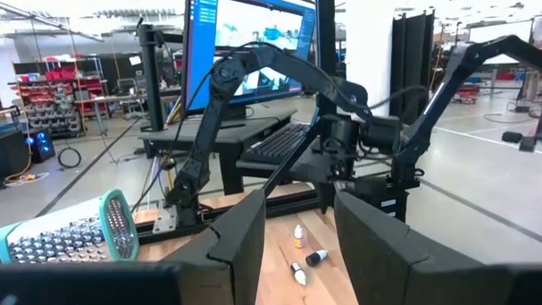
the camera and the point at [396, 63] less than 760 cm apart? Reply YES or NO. YES
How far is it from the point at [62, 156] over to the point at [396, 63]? Around 483 cm.
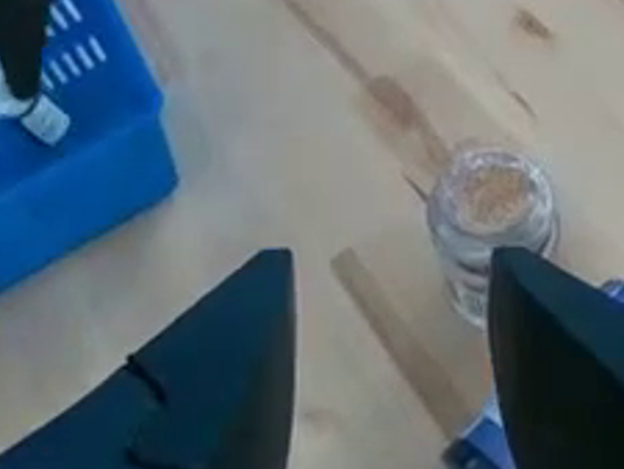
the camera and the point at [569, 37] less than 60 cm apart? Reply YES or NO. YES
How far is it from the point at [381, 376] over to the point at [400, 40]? Around 15 cm.
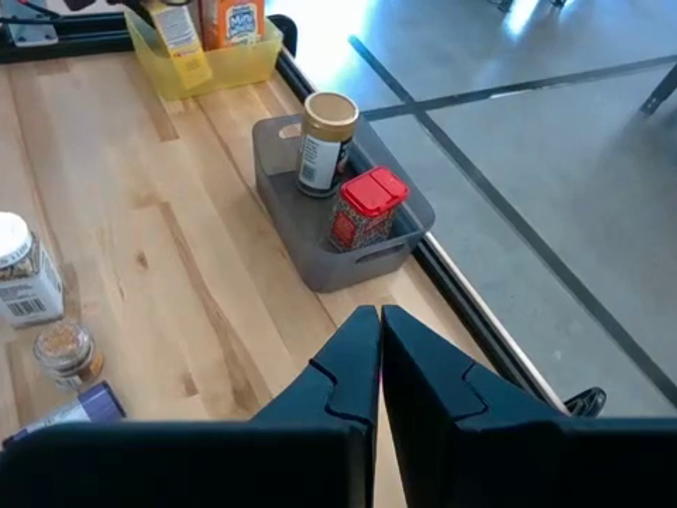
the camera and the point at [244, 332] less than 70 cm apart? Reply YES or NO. YES
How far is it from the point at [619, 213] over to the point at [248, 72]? Around 198 cm.
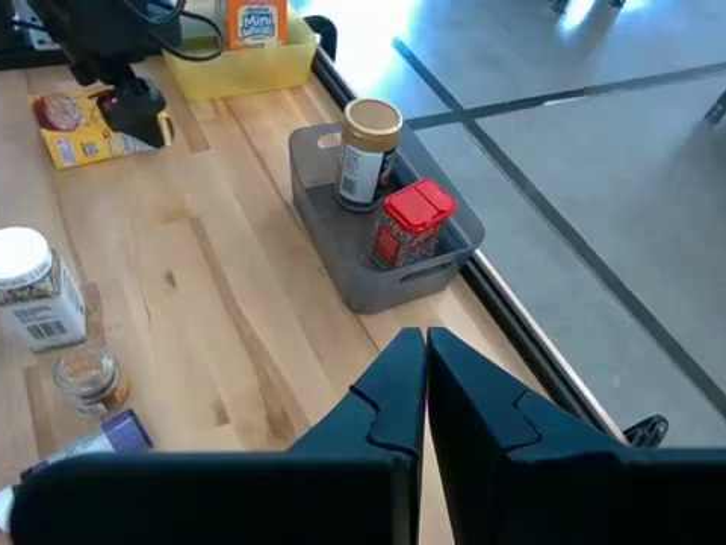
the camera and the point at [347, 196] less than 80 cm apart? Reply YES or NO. YES
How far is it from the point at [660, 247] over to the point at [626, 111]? Around 96 cm.
